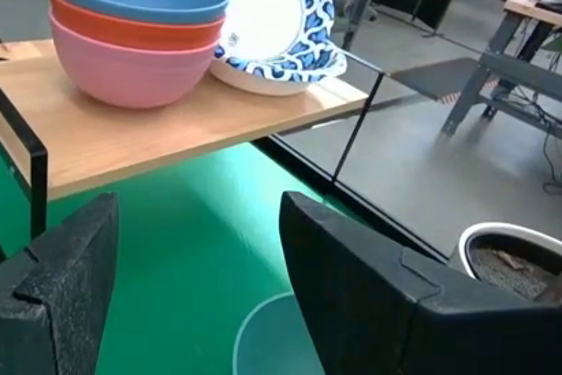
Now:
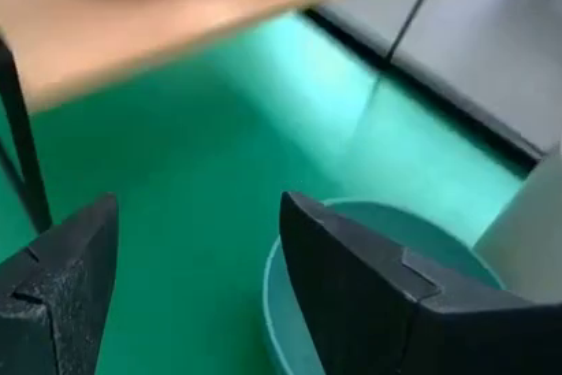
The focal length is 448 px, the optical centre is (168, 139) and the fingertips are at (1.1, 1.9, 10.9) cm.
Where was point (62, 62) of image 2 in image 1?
[77, 163]
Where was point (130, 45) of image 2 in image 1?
[131, 154]
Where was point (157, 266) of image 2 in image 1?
[134, 354]
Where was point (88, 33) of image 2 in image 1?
[96, 143]
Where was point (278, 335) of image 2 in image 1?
out of view
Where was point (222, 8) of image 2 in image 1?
[201, 132]
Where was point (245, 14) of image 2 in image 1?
[221, 137]
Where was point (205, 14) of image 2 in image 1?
[189, 135]
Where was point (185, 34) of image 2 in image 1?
[173, 150]
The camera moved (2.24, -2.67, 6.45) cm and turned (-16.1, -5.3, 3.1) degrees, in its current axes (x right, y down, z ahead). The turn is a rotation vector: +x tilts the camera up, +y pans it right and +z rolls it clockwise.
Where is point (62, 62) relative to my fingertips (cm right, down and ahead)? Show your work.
In image 1: (77, 163)
Lens distortion: small
Without the rotation = (77, 163) rotated by (16.1, 5.3, -3.1) degrees = (116, 40)
Parallax in x = 116 − 62 = 54 px
Pixels from centre = 116 − 168 = -52 px
Depth = (focal length × move right − pixels from centre × move ahead) ÷ parallax = (448 × 2.24 − (-52) × 6.45) ÷ 54 = (1003.52 − (-335.4)) ÷ 54 = 1338.92 ÷ 54 = 24.8 cm
Right of the camera = (x − centre x) × depth ÷ focal length = (62 − 168) × 24.8 ÷ 448 = -5.9 cm
Down from the camera = (y − centre y) × depth ÷ focal length = (62 − 139) × 24.8 ÷ 448 = -4.3 cm
Offset = (right, down, depth) − fingertips = (-5.9, -4.3, 24.8) − (1.1, 1.9, 10.9) = (-7.0, -6.2, 13.9) cm
Between the fingers? no
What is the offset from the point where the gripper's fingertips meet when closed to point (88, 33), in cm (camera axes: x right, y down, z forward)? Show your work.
In image 1: (96, 143)
Lens distortion: small
Without the rotation = (96, 143) rotated by (16.1, 5.3, -3.1) degrees = (133, 18)
Parallax in x = 133 − 88 = 45 px
Pixels from centre = 133 − 168 = -35 px
Depth = (focal length × move right − pixels from centre × move ahead) ÷ parallax = (448 × 2.24 − (-35) × 6.45) ÷ 45 = (1003.52 − (-225.75)) ÷ 45 = 1229.27 ÷ 45 = 27.3 cm
Right of the camera = (x − centre x) × depth ÷ focal length = (88 − 168) × 27.3 ÷ 448 = -4.9 cm
Down from the camera = (y − centre y) × depth ÷ focal length = (33 − 139) × 27.3 ÷ 448 = -6.5 cm
Offset = (right, down, depth) − fingertips = (-4.9, -6.5, 27.3) − (1.1, 1.9, 10.9) = (-6.0, -8.4, 16.4) cm
Between the fingers? no
